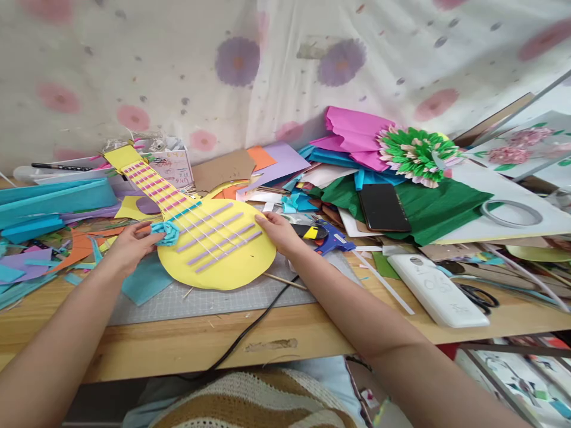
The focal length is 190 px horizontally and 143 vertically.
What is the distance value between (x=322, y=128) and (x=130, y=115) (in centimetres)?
49.1

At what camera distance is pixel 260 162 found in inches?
19.75

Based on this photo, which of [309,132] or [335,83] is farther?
[309,132]

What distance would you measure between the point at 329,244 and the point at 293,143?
1.304ft

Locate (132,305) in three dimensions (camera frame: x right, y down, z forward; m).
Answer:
(-0.246, 0.201, 0.256)

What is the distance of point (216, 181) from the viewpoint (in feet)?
1.572

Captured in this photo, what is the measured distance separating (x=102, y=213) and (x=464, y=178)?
86.5 cm

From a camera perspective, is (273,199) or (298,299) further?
(273,199)

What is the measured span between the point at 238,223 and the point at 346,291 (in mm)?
216

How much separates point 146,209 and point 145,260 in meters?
0.170

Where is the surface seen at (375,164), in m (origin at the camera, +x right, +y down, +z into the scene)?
(0.200, -0.155, 0.515)

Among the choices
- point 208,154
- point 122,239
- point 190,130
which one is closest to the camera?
point 122,239

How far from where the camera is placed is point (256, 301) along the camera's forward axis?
1.037 ft

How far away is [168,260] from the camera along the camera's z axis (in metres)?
0.290

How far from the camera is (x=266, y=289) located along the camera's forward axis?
337 millimetres

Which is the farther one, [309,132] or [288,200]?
[309,132]

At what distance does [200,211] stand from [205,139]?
1.008ft

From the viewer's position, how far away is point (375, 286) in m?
0.406

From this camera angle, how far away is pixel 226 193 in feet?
1.575

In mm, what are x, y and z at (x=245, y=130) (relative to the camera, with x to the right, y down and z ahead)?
(-106, -294, 489)

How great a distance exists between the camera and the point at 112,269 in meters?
0.199

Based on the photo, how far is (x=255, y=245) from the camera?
34.4 centimetres

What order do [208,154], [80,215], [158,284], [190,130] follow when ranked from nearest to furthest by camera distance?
[158,284], [80,215], [190,130], [208,154]
